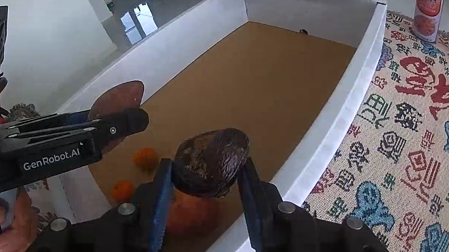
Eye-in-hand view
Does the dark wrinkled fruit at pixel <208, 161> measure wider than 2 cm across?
yes
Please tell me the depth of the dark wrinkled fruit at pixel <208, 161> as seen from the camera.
10.7 cm
